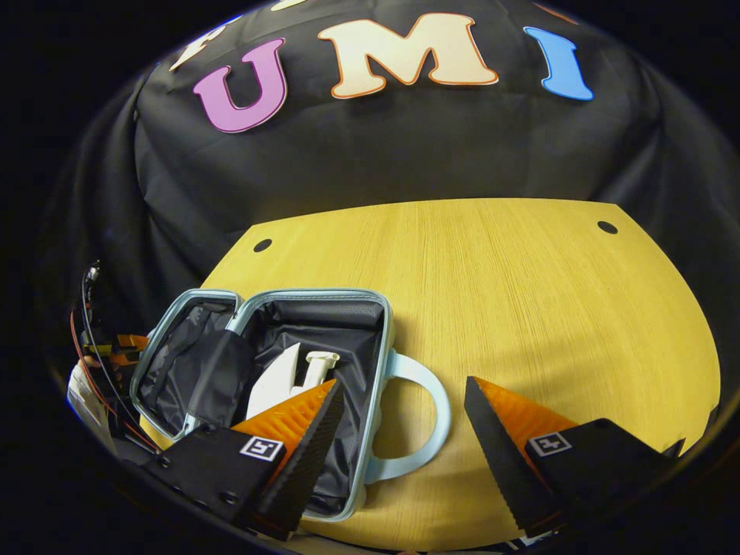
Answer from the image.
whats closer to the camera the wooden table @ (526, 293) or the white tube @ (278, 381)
The white tube
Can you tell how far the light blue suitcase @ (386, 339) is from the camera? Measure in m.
Approximately 0.242 metres
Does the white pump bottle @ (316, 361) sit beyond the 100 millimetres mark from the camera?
Yes
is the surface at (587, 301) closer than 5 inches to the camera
No
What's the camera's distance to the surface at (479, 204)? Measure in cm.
Approximately 55.6 centimetres
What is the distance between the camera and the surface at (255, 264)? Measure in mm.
Approximately 556 millimetres
